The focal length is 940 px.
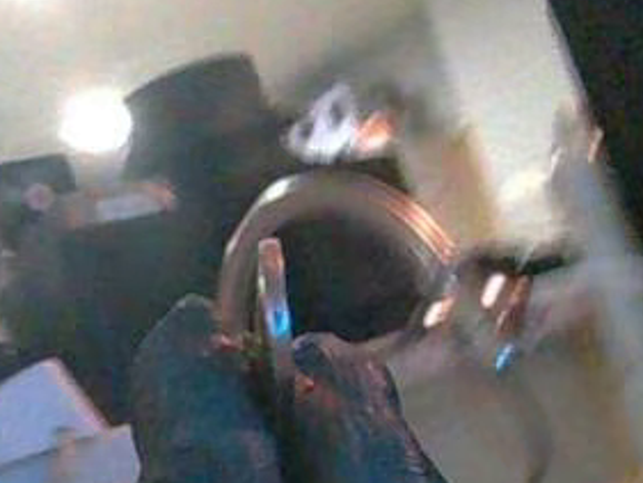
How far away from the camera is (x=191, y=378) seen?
3.26 inches

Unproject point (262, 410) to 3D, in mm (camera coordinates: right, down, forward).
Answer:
(-5, 16, 84)

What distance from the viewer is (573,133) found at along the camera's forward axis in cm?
71.5

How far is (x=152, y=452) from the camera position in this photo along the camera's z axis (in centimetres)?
7.5

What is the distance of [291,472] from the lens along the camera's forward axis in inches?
3.07

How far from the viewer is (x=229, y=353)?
9.1 cm

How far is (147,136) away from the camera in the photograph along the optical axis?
2.617 feet

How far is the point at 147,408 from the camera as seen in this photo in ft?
0.271

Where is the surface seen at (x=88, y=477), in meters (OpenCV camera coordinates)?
(-0.131, 0.134, 0.505)

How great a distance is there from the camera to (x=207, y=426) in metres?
0.074

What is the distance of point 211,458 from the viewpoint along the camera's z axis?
2.75 inches

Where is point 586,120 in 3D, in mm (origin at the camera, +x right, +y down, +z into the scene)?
(183, -82, 696)
